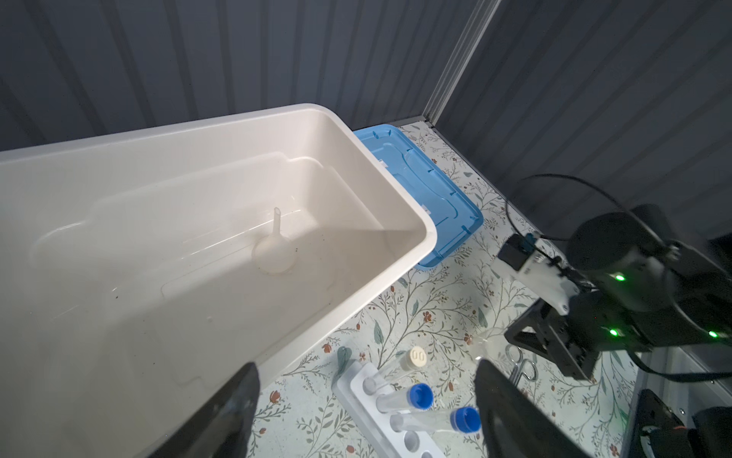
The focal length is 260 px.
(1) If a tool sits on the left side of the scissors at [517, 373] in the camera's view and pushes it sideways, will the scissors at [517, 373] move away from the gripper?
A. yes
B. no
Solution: A
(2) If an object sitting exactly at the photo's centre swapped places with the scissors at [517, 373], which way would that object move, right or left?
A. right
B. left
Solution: A
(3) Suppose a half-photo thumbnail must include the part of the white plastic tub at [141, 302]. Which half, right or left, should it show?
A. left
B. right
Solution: A
